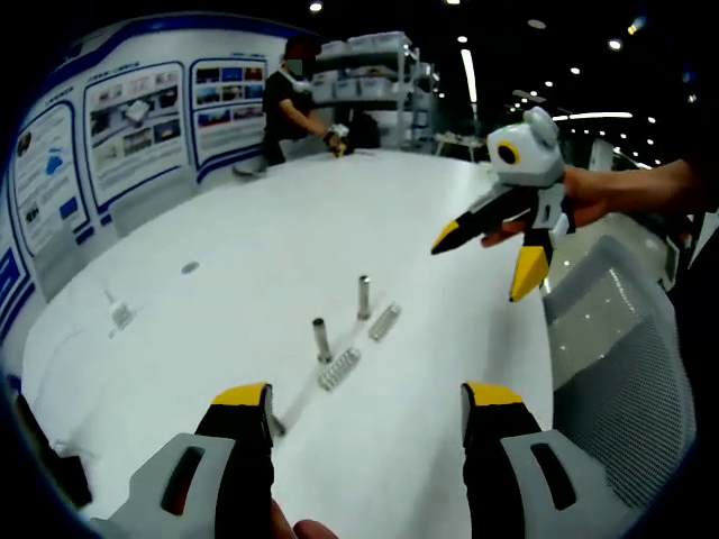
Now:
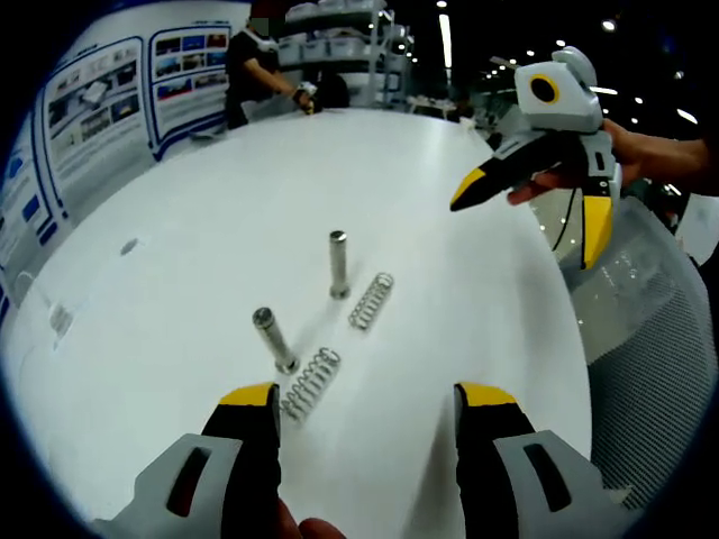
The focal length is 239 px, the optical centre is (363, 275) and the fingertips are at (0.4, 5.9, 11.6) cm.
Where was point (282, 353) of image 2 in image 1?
[325, 348]
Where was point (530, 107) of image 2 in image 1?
[499, 167]
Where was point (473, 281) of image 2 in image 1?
[460, 310]
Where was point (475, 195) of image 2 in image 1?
[451, 242]
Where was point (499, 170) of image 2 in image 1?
[471, 221]
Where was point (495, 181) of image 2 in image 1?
[468, 230]
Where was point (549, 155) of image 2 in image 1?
[516, 206]
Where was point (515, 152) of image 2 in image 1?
[485, 205]
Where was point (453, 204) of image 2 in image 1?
[433, 249]
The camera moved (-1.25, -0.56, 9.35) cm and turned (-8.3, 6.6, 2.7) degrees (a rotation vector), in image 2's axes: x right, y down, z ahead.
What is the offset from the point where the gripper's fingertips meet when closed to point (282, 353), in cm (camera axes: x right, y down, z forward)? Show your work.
Match in image 1: (325, 348)
Lens distortion: small
With the camera's turn undone = (325, 348) rotated by (8.3, -6.6, -2.7) degrees = (301, 315)
Shift in y = 315 - 353 = -38 px
Pixels from centre = 315 - 275 = 40 px
Depth = (focal length × move down - pixels from centre × move ahead) / shift = (239 × (-0.56) - 40 × 9.35) / (-38) = (-133.84 - 374) / (-38) = -507.84 / (-38) = 13.4 cm
Right of the camera ≈ -4.9 cm
Down from the camera ≈ 4.7 cm
From the fingertips = (right, down, depth) - fingertips = (-4.9, 4.7, 13.4) - (0.4, 5.9, 11.6) = (-5.3, -1.2, 1.8) cm
If I closed now, would that point be between the fingertips? no
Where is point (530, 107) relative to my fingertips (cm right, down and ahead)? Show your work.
Match in image 1: (499, 167)
Lens distortion: too large to triangulate
Depth ≈ 12.9 cm
Right of the camera ≈ 14.6 cm
Down from the camera ≈ -14.6 cm
From the fingertips = (right, down, depth) - fingertips = (14.6, -14.6, 12.9) - (0.4, 5.9, 11.6) = (14.2, -20.5, 1.3) cm
If I closed now, would that point be between the fingertips? no
